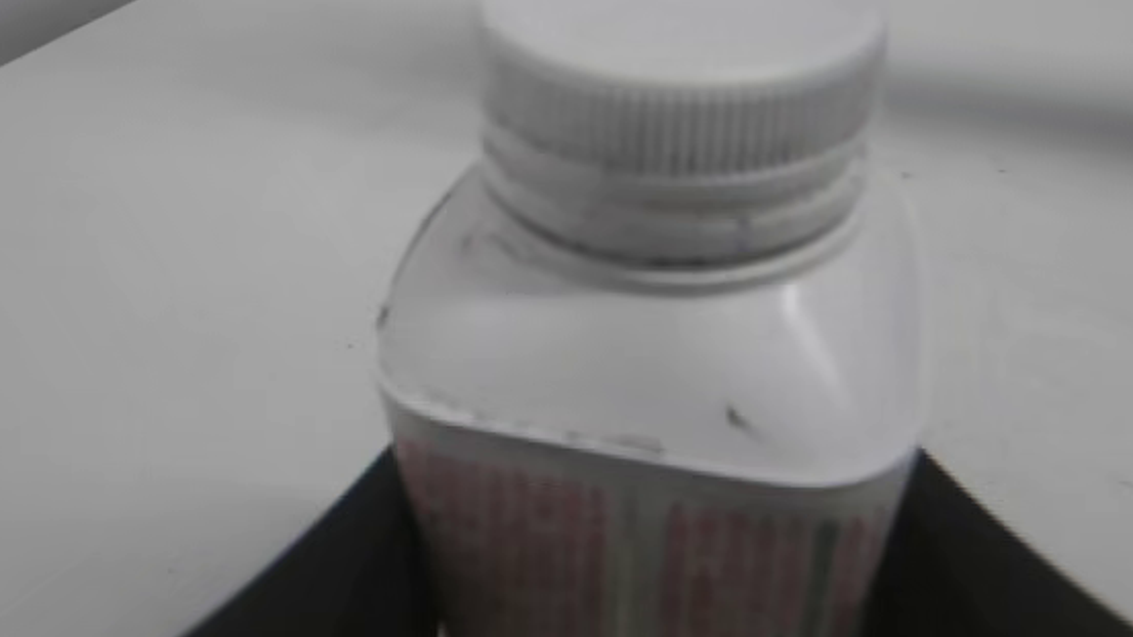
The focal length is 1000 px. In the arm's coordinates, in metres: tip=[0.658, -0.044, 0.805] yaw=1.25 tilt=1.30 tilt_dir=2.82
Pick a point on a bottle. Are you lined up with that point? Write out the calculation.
Bottle: pixel (683, 611)
Going straight down, the gripper lands: below the picture
Error right in the picture ≈ 0.003 m
Error up in the picture ≈ -0.021 m (measured parallel to the ground, though from here the point appears above the landing spot)
Picture right, in the arm's axes = (cos(yaw), sin(yaw)) = (cos(1.25), sin(1.25)) = (0.315, 0.949)
Picture up, in the arm's axes = (-sin(yaw), cos(yaw)) = (-0.949, 0.315)
Move = error right · picture right + error up · picture up = 0.003 · (0.315, 0.949) + (-0.021) · (-0.949, 0.315) = (0.021, -0.004) m
New position = tip + move = (0.658, -0.044) + (0.021, -0.004) = (0.679, -0.048) m
Distance to move = √(0.021² + (-0.004)²) = 0.021 m
Lined up (within 0.02 m)? 0.021 ≥ 0.02, so no
